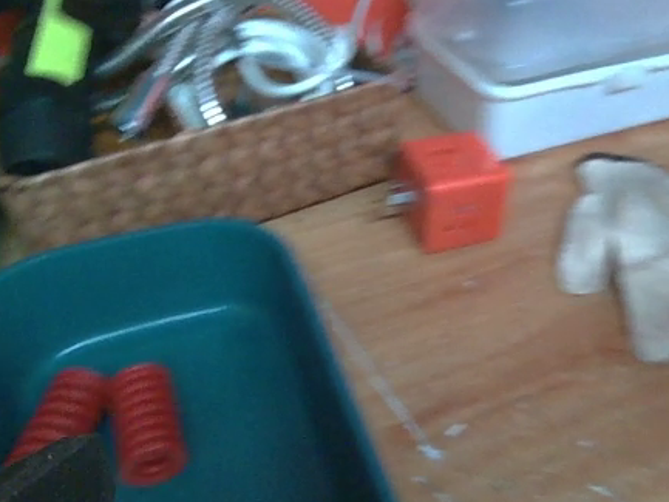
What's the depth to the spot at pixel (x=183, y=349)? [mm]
356

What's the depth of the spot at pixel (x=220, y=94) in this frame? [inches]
17.5

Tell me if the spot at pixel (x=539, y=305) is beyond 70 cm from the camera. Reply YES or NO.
NO

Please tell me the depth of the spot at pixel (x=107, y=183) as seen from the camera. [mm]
364

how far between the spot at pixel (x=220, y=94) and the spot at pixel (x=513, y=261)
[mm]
241

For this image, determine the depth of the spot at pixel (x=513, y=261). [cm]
40.7

